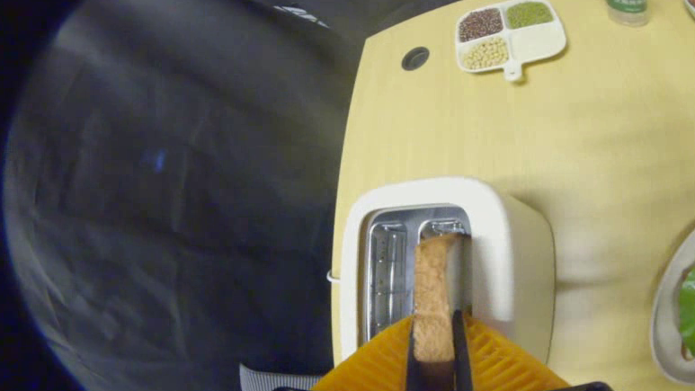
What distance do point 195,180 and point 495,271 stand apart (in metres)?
0.585

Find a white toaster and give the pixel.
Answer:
(521,249)

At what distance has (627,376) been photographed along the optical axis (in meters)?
0.130

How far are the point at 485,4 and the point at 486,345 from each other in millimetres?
568

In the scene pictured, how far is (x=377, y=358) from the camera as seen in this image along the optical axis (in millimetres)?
100

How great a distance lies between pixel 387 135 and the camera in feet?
1.457

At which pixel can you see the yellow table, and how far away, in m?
(624, 134), 0.194 m

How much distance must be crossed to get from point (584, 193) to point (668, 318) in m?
0.171

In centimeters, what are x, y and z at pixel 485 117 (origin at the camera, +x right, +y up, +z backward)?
(16.5, 11.5, -32.6)

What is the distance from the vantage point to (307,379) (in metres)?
0.524

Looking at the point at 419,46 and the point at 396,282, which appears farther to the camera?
the point at 419,46

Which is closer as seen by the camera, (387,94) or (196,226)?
(387,94)

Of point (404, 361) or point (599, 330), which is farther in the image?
point (599, 330)

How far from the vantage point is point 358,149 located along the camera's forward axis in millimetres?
487

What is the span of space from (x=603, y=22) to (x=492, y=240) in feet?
1.351

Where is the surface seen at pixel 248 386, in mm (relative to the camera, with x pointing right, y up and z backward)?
(-257, -442, -476)

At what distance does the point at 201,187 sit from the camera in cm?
56.0

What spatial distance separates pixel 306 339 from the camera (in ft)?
2.111

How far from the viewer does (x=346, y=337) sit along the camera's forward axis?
7.34 inches
